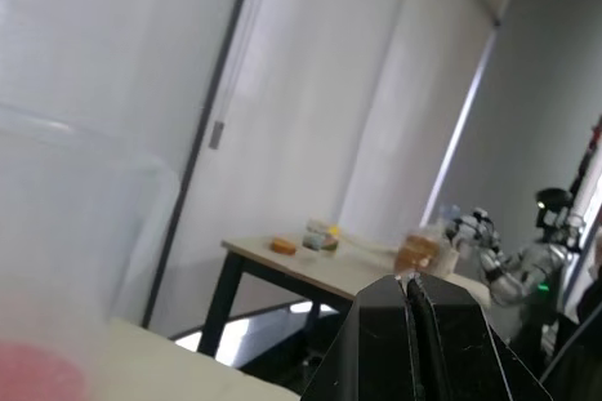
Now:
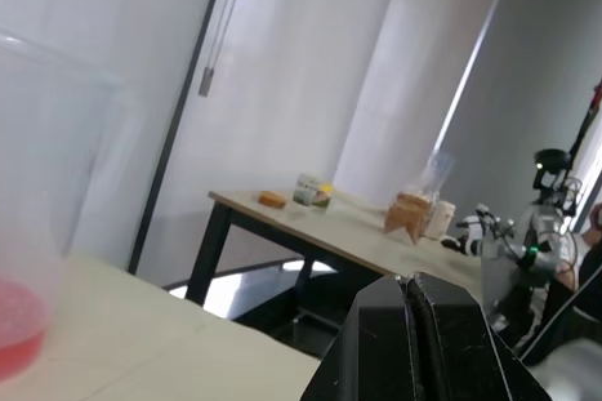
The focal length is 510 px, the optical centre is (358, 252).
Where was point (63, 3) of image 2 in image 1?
[86, 71]
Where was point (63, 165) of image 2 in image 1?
[109, 244]
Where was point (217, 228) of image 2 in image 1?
[229, 277]
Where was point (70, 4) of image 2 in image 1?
[92, 71]
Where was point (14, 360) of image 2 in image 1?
out of view
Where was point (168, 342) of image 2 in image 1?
out of view
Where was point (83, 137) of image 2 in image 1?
[126, 216]
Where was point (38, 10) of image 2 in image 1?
[63, 79]
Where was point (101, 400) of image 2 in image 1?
out of view
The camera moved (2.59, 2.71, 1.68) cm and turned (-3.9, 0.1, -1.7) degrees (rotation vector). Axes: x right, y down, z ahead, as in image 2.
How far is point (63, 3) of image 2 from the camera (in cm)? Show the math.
Match in image 1: (86, 71)
Lens distortion: small
With the camera's turn undone = (86, 71) rotated by (3.9, -0.1, 1.7) degrees = (83, 22)
Disparity in x = 83 − 63 = 20 px
Pixels from centre = 83 − 358 = -275 px
Depth = (focal length × move right − pixels from centre × move ahead) / disparity = (510 × 2.59 − (-275) × 1.68) / 20 = (1320.9 − (-462)) / 20 = 1782.9 / 20 = 89.1 cm
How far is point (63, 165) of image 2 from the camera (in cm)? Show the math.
Match in image 1: (109, 244)
Lens distortion: small
With the camera's turn undone = (109, 244) rotated by (3.9, -0.1, 1.7) degrees = (108, 202)
Disparity in x = 108 − 63 = 45 px
Pixels from centre = 108 − 358 = -250 px
Depth = (focal length × move right − pixels from centre × move ahead) / disparity = (510 × 2.59 − (-250) × 1.68) / 45 = (1320.9 − (-420)) / 45 = 1740.9 / 45 = 38.7 cm
